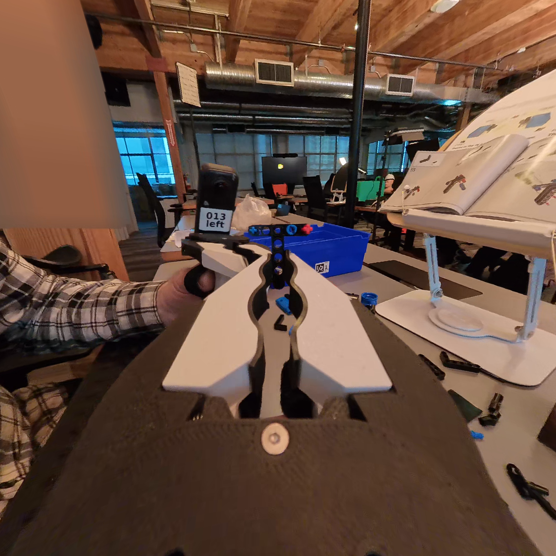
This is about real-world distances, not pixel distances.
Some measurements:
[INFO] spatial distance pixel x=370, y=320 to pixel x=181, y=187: 5.24 meters.
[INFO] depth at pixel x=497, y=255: 1.87 meters.
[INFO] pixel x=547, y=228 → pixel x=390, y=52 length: 6.29 meters.
